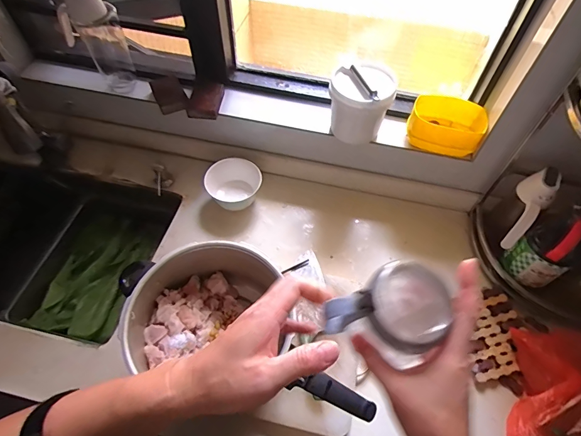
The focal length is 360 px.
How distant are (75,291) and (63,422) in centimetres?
61.7

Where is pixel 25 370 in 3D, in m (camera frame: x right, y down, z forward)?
(-0.454, 0.261, 0.623)

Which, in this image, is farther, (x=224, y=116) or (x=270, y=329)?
(x=224, y=116)

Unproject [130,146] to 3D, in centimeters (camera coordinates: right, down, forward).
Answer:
(-39.3, -17.6, 89.0)

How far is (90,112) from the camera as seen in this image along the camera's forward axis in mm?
876

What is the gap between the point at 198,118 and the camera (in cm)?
79.9

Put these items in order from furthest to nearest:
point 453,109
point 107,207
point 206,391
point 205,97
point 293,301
point 107,207 → point 205,97 → point 453,109 → point 293,301 → point 206,391

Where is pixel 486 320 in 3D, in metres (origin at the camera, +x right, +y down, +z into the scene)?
(0.380, 0.198, 0.680)

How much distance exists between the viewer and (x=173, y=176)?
0.879m

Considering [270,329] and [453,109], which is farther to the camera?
[453,109]

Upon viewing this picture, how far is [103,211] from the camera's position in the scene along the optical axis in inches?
35.68

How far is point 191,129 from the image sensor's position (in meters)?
0.835

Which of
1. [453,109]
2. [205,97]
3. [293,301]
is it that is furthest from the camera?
[205,97]

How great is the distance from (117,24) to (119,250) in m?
0.510

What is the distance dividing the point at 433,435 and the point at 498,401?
43.6 centimetres

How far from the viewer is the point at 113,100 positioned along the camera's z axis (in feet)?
2.831

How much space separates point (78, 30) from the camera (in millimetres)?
785

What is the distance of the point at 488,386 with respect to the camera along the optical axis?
619 millimetres

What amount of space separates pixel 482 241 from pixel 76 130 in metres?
0.977

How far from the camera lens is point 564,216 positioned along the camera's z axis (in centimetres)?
59.8

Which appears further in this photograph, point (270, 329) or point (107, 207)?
point (107, 207)

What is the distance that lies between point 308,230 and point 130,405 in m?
0.588

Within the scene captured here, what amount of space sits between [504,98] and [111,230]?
3.093 feet
